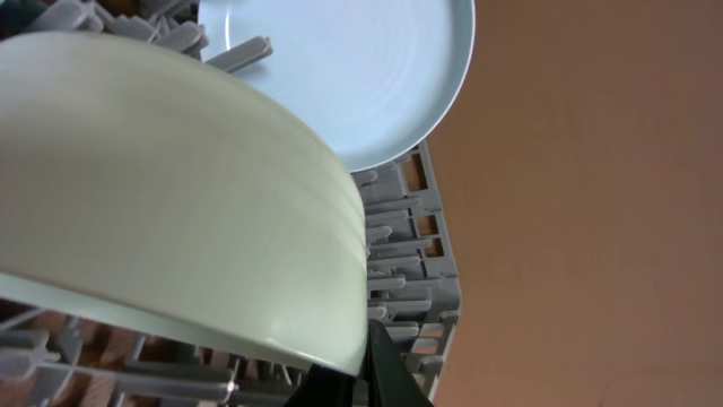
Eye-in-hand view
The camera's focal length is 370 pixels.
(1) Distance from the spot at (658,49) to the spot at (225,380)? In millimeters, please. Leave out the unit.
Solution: 463
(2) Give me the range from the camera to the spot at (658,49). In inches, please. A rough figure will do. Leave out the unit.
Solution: 14
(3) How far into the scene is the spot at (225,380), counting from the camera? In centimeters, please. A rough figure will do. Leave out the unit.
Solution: 20
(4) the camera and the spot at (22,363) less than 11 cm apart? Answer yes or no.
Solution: No.
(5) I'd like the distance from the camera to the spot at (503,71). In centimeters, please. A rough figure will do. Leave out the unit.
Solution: 41
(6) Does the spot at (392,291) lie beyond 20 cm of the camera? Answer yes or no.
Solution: Yes.
